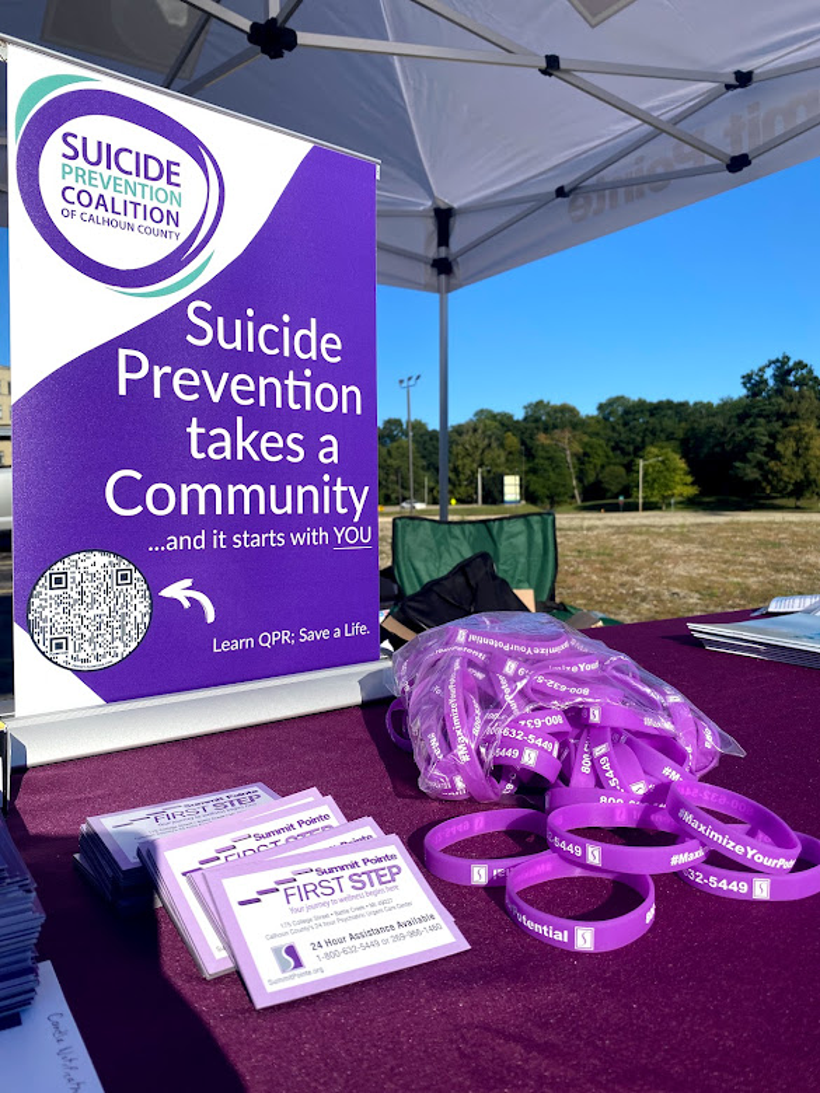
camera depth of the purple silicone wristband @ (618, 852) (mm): 392
